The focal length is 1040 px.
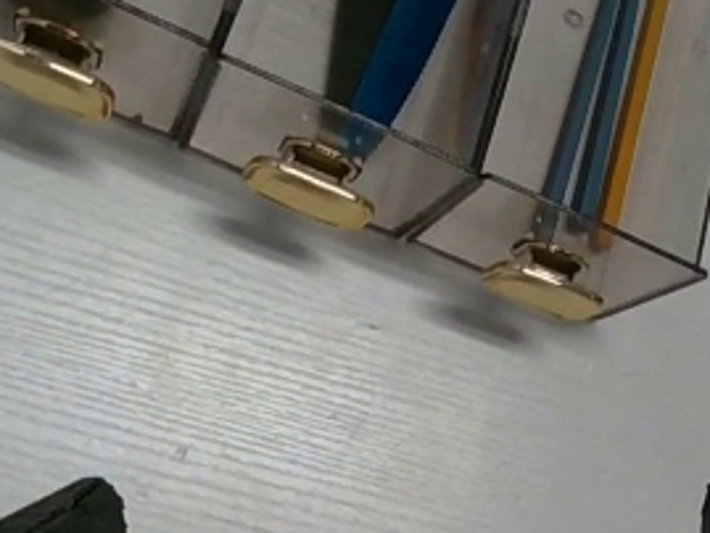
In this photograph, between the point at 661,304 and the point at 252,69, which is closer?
the point at 252,69

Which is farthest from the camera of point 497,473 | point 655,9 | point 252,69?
point 655,9

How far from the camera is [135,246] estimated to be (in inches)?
12.95

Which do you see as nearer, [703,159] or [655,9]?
[703,159]

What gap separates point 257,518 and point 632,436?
139 millimetres

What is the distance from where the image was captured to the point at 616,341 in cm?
37.2

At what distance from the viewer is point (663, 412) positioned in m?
0.371

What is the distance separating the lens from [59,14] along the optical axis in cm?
28.7

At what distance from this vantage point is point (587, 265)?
329mm

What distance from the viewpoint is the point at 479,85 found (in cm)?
37.7

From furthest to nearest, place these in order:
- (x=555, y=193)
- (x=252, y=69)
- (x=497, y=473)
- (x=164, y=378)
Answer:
1. (x=555, y=193)
2. (x=497, y=473)
3. (x=164, y=378)
4. (x=252, y=69)

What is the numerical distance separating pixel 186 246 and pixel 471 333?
0.099 metres

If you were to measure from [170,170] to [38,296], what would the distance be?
57 mm

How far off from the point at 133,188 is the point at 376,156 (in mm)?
80

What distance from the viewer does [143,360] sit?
320mm

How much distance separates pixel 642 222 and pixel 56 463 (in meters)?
0.221

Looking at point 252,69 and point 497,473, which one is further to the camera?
point 497,473

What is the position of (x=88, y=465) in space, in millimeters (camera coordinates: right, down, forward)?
(-78, 59, 307)

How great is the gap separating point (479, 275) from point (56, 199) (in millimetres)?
140

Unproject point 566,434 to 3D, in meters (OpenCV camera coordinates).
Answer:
(0.074, 0.059, 0.356)

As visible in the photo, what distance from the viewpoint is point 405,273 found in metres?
0.354

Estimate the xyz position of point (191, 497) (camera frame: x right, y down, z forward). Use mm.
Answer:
(-49, 70, 313)

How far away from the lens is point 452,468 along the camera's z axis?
1.118 ft
